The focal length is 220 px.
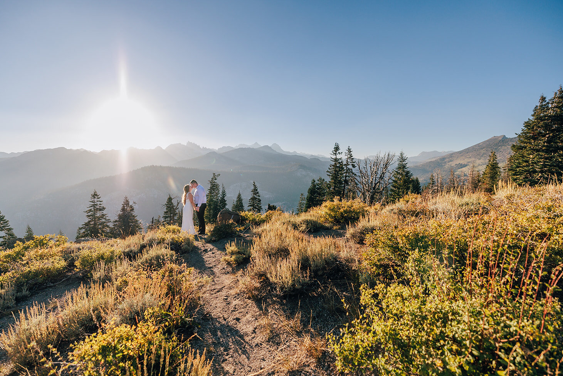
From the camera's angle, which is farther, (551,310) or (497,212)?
(497,212)

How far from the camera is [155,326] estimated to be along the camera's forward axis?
3.06m

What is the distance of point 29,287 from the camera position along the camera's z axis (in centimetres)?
520

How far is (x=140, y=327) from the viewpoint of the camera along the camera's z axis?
2.70 meters

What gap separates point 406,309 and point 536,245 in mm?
2187

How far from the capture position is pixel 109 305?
356 cm

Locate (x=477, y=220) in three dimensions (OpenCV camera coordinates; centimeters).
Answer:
(324, 56, 363)

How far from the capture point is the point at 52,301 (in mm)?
4512

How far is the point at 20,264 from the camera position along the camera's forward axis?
19.6ft

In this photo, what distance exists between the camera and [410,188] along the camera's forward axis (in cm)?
4221

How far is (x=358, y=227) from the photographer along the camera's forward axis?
7222 mm

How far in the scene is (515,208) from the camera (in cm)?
432

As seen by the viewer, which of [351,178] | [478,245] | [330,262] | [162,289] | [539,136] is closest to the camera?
[478,245]

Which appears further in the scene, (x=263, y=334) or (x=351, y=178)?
(x=351, y=178)

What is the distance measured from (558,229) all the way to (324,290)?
11.6ft

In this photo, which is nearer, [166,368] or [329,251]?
[166,368]

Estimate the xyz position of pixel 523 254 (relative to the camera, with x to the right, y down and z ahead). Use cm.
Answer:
(353, 99, 322)

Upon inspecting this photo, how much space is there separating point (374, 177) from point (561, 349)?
1629 centimetres

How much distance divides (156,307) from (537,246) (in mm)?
5418

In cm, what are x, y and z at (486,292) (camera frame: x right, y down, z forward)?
(185, 95, 197)

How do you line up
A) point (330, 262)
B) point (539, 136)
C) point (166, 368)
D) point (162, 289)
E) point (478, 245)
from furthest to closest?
point (539, 136) → point (330, 262) → point (162, 289) → point (478, 245) → point (166, 368)

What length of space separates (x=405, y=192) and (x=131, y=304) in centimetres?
4368

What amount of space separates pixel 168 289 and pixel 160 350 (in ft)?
5.93
